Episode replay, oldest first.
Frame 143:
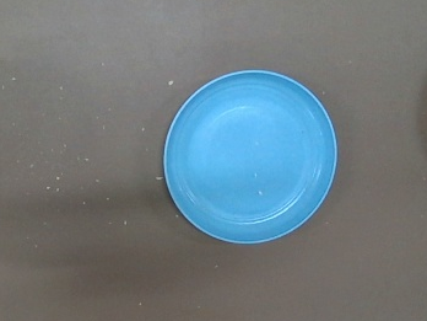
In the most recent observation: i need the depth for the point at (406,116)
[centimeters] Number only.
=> 59.5
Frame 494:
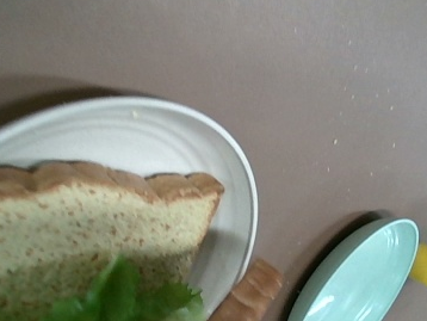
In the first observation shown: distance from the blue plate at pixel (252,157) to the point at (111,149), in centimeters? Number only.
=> 16.6
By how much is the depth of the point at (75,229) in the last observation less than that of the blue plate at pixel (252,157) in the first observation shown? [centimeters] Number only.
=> 36.9
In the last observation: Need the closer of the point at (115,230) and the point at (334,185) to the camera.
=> point at (115,230)
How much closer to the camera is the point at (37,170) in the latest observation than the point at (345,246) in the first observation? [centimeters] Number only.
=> 42.0
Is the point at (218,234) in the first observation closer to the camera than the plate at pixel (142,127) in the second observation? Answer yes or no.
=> No
